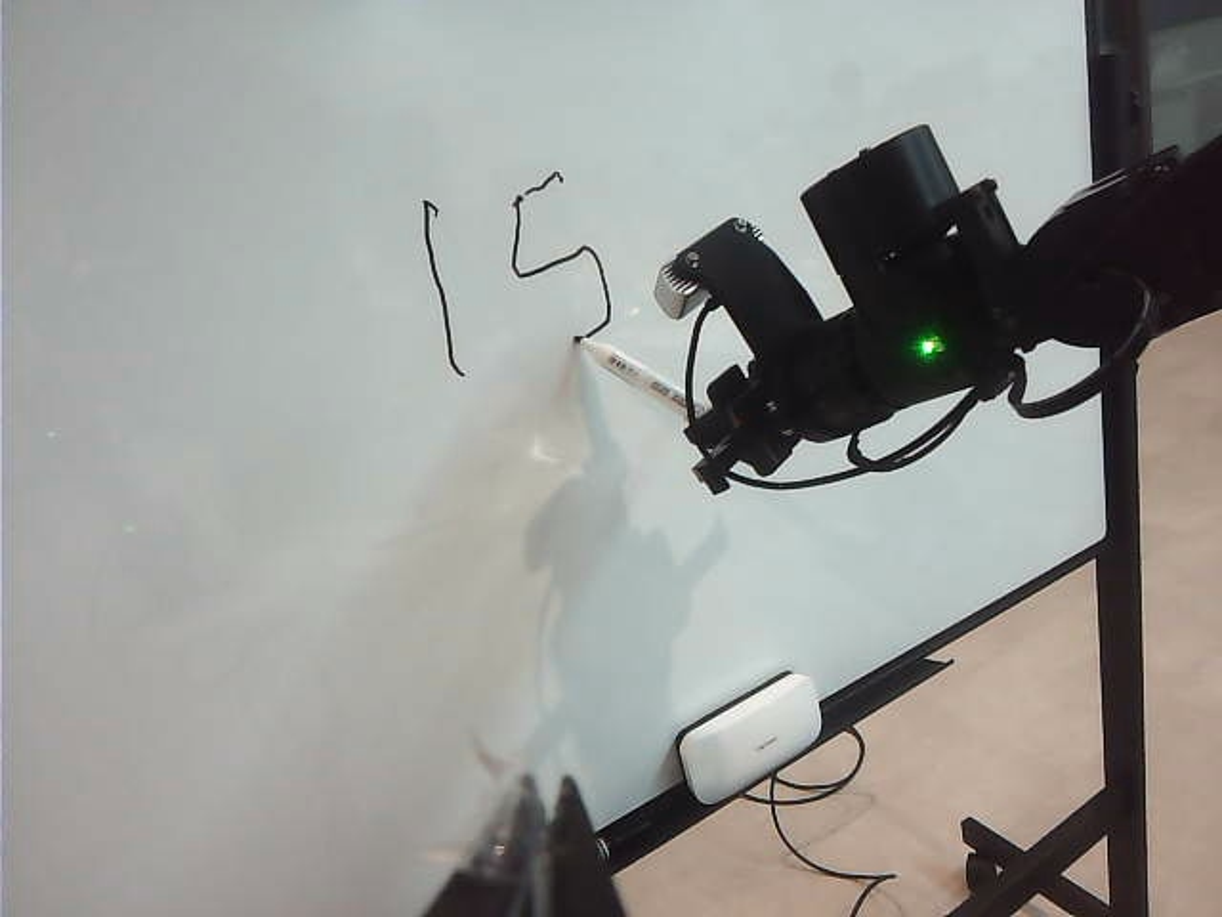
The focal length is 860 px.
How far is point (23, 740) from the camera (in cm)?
46.8
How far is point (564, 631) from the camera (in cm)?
61.8
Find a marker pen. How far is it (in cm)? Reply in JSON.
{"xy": [640, 381], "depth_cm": 60.1}
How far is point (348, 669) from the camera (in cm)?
54.8
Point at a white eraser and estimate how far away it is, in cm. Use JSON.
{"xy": [751, 736], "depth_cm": 68.7}
